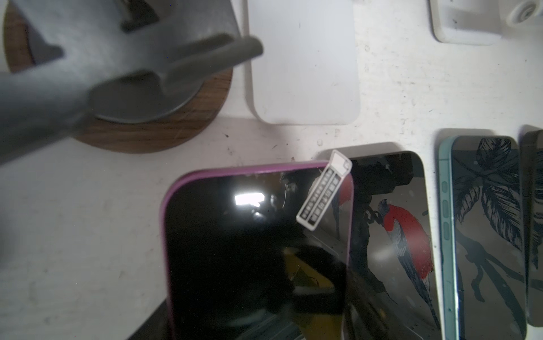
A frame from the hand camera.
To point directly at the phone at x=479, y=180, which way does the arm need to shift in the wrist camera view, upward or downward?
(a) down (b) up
b
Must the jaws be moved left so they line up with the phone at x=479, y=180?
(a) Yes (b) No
b
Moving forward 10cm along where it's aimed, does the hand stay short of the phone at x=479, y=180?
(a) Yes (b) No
b
